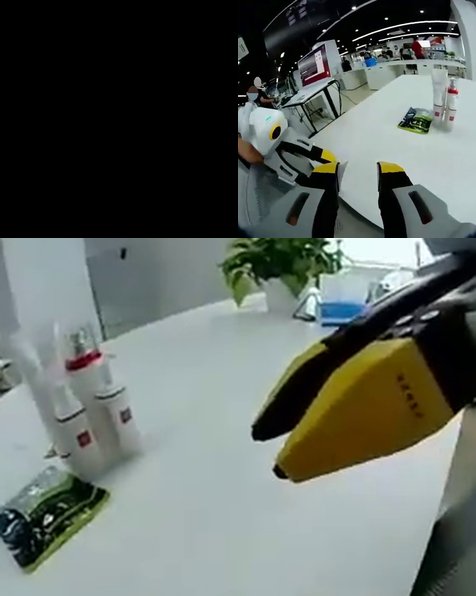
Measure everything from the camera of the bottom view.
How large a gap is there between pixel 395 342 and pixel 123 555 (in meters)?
0.254

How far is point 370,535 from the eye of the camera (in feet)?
0.791

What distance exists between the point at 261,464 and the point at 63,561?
20.6 cm

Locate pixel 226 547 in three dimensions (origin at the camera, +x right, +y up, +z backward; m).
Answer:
(-0.010, -0.096, -0.252)

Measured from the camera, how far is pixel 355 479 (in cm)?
30.6

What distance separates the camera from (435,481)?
0.951ft

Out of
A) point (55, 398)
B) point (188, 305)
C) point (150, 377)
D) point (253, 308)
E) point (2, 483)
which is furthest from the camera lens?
point (188, 305)

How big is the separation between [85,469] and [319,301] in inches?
29.48

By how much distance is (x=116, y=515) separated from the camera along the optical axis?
309mm

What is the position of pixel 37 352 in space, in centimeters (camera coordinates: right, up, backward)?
(-21.2, 8.4, -34.2)

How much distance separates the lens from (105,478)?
0.372 meters

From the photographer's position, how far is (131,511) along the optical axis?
0.309 m

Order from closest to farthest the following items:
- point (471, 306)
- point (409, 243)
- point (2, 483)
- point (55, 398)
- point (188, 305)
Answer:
point (471, 306) → point (55, 398) → point (2, 483) → point (409, 243) → point (188, 305)

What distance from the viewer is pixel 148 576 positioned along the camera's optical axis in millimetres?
236

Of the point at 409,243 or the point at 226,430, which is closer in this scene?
the point at 226,430

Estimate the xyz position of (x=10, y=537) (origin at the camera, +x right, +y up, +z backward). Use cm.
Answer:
(-24.0, -10.3, -30.3)

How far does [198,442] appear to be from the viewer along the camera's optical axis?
40.7 cm

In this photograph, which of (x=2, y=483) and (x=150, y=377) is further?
(x=150, y=377)

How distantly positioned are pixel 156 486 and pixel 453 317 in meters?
0.310

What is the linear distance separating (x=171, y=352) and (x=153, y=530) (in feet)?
2.047

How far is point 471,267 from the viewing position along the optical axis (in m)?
0.111

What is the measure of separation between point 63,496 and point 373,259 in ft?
8.185

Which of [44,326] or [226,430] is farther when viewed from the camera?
[226,430]
